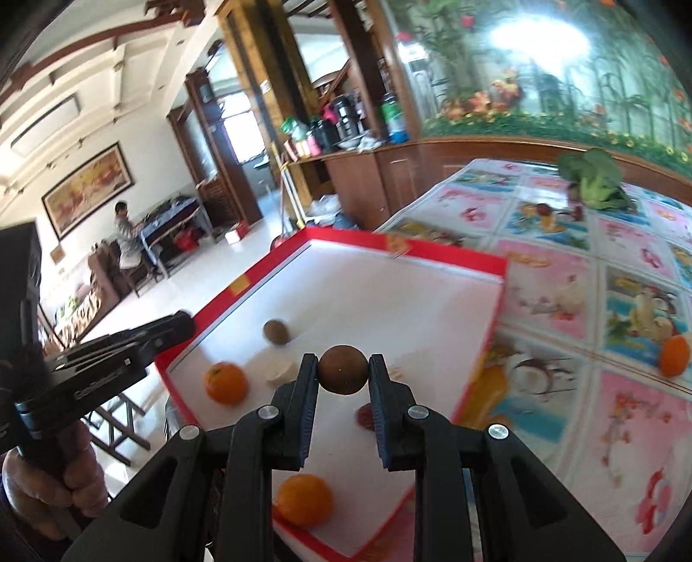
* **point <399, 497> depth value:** 11.2 centimetres
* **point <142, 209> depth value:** 346.6 centimetres
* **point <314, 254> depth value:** 34.4 centimetres
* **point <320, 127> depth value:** 144.7 centimetres
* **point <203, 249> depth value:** 336.0 centimetres
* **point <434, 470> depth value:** 5.3 centimetres
